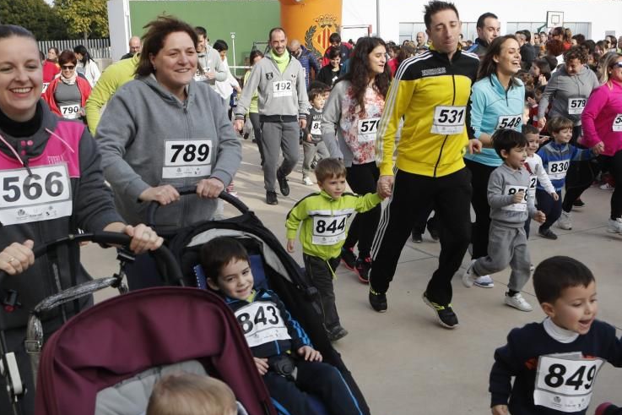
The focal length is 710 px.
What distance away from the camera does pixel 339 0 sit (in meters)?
15.8

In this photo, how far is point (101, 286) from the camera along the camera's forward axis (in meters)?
2.44

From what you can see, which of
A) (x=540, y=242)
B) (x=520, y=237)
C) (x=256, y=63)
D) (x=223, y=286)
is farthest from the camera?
(x=256, y=63)

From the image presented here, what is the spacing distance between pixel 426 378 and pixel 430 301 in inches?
30.2

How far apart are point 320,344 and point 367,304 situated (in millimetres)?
2281

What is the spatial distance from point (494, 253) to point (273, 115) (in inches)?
155

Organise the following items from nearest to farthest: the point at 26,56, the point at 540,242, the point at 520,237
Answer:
the point at 26,56 < the point at 520,237 < the point at 540,242

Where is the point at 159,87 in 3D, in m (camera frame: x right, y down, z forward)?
(-0.76, -0.60, 3.58)

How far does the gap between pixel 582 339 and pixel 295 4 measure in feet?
45.1

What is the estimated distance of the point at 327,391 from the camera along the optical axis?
2704 millimetres

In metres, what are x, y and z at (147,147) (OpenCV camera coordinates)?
(-0.81, -0.30, 3.57)

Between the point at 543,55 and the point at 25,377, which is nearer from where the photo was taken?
the point at 25,377

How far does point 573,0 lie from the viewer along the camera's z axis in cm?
3504

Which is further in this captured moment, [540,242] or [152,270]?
[540,242]

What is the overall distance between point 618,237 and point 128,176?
5.17 m

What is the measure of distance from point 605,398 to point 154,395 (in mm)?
2662

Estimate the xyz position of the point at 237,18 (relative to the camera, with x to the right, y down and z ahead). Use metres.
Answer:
(-2.82, -7.28, 27.52)

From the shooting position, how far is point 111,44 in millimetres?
19944

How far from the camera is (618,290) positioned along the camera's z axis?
17.6ft

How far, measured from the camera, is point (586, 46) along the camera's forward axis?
999 cm

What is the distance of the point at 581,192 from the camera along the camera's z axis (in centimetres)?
753

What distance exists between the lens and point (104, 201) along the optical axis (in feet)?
9.30
